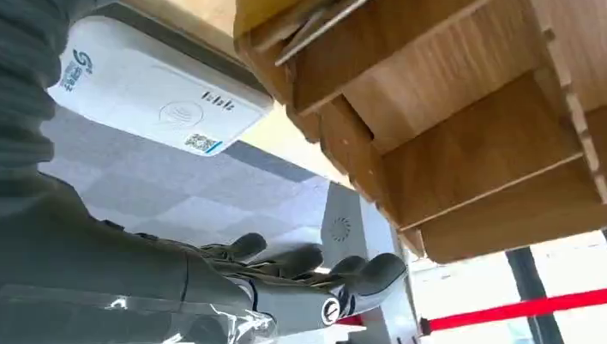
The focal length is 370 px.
Which one is deeper in the image, the spot at pixel x=443, y=51 or the spot at pixel x=542, y=329? Answer in a sentence.

Looking at the spot at pixel x=542, y=329 and the spot at pixel x=443, y=51, the one further back is the spot at pixel x=542, y=329.

whats closer to the camera the white card reader at x=159, y=102 or the spot at pixel x=180, y=177
Answer in a sentence.

Measured from the camera, the closer of the white card reader at x=159, y=102 and the spot at pixel x=180, y=177 is the white card reader at x=159, y=102.

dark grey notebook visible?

No

